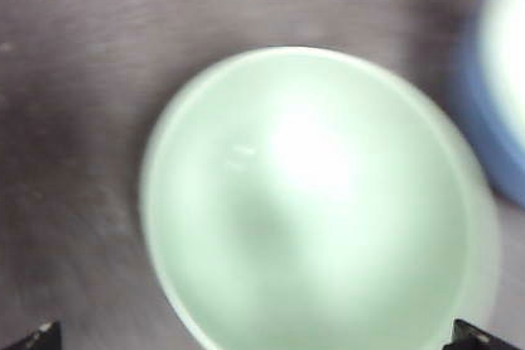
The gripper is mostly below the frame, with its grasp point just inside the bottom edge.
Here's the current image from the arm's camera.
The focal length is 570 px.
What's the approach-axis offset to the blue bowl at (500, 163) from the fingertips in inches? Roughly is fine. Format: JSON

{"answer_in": 6}

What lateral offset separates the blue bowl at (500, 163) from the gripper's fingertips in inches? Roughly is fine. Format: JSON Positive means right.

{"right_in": 5}

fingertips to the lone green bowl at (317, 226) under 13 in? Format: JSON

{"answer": true}

